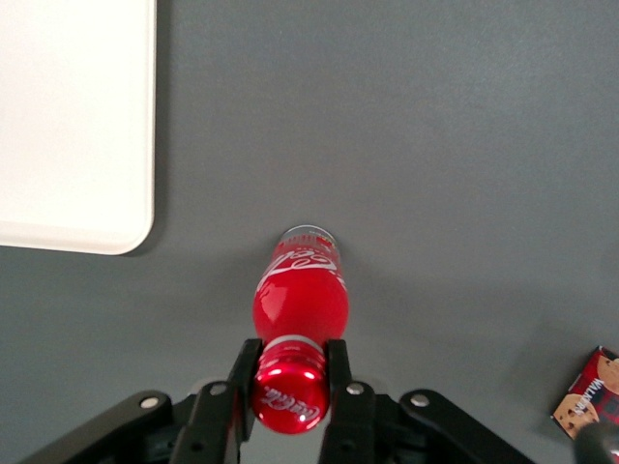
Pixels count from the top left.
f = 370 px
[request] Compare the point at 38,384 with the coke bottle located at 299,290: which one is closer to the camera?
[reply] The coke bottle located at 299,290
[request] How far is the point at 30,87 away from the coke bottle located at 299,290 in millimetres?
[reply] 262mm
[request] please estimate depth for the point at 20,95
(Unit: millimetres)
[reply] 275mm
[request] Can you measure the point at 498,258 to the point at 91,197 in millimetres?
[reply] 333mm
